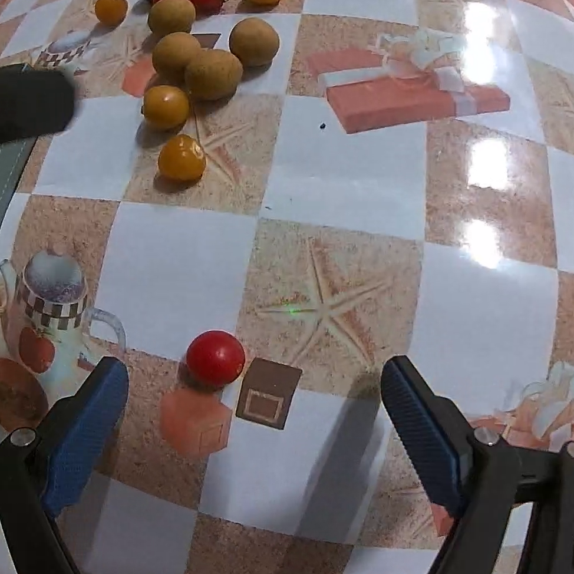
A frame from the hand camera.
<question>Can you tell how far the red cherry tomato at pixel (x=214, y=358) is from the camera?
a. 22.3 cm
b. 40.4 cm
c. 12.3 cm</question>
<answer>c.</answer>
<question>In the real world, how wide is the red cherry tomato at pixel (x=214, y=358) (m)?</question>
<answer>0.020 m</answer>
